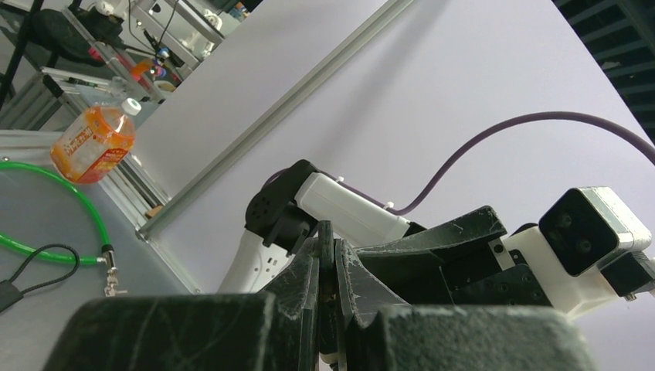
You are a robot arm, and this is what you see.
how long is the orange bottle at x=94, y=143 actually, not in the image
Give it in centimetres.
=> 20.2 cm
